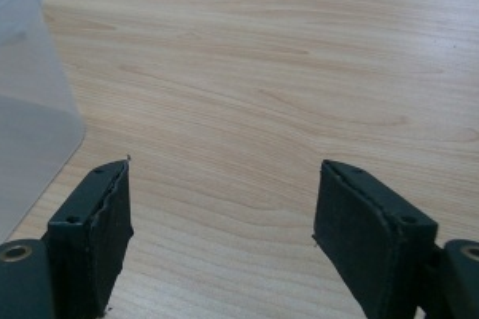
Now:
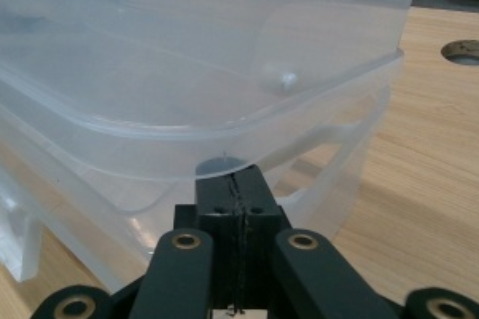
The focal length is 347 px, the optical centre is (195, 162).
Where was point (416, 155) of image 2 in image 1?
[152, 80]
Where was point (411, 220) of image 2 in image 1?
[137, 142]
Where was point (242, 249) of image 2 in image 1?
moved
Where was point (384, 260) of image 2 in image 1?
hidden
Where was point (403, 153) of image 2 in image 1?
[141, 81]
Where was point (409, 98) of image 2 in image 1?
[156, 30]
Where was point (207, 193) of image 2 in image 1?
moved
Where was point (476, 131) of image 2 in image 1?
[208, 52]
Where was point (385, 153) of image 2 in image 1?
[124, 83]
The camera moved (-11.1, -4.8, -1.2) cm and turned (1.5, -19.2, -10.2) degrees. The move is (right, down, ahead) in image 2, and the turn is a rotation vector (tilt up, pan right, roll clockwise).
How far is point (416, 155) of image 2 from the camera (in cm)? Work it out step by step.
Same point in image 1: (152, 80)
Lens distortion: small
Corrected for the turn = (152, 80) rotated by (-1.5, 19.2, 10.2) degrees = (284, 92)
Parallax in x = 284 − 416 = -132 px
Pixels from centre = 284 − 195 = 89 px
Depth = (focal length × move right − pixels from centre × move ahead) / parallax = (347 × (-11.1) − 89 × (-1.2)) / (-132) = (-3851.7 − (-106.8)) / (-132) = -3744.9 / (-132) = 28.4 cm
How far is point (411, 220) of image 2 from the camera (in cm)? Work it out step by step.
Same point in image 1: (137, 142)
Lens distortion: small
Corrected for the turn = (137, 142) rotated by (-1.5, 19.2, 10.2) degrees = (257, 152)
Parallax in x = 257 − 411 = -154 px
Pixels from centre = 257 − 195 = 62 px
Depth = (focal length × move right − pixels from centre × move ahead) / parallax = (347 × (-11.1) − 62 × (-1.2)) / (-154) = (-3851.7 − (-74.4)) / (-154) = -3777.3 / (-154) = 24.5 cm
